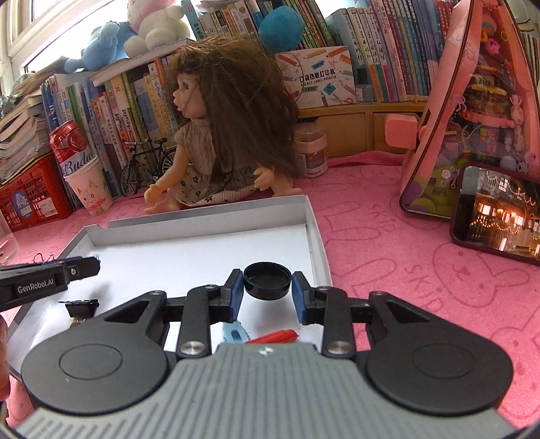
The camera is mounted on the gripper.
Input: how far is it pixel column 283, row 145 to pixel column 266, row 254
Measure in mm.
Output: 142 mm
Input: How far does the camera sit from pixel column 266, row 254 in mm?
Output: 235 mm
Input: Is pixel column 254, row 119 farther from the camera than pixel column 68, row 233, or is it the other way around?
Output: pixel column 68, row 233
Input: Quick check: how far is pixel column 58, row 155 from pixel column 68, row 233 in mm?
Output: 147 mm
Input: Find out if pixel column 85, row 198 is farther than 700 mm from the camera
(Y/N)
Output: N
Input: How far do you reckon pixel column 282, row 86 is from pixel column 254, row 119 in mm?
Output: 55 mm
